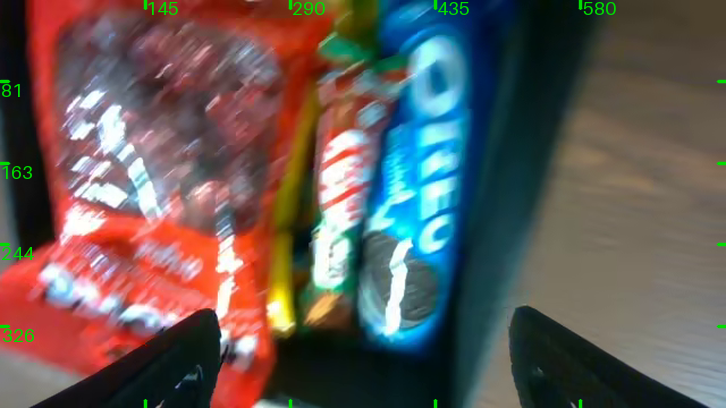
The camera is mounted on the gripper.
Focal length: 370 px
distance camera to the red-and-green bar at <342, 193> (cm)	16.5
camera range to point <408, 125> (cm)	15.1
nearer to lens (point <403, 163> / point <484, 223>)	point <403, 163>
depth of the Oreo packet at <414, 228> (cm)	16.1
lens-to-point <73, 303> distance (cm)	14.4
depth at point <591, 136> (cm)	17.9
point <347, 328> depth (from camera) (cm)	18.6
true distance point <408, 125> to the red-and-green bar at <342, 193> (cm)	4.2
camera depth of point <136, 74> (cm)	12.3
